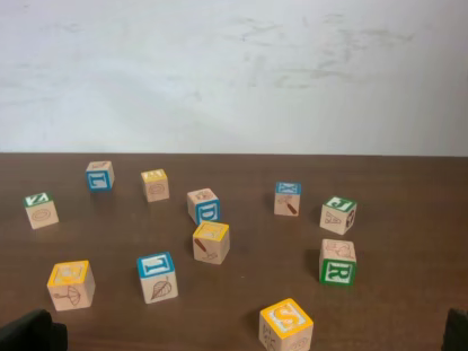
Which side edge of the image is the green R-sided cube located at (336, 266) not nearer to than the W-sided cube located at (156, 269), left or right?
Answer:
left
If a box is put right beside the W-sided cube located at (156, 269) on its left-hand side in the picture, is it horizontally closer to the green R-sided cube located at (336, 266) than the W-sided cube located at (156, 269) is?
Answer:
no
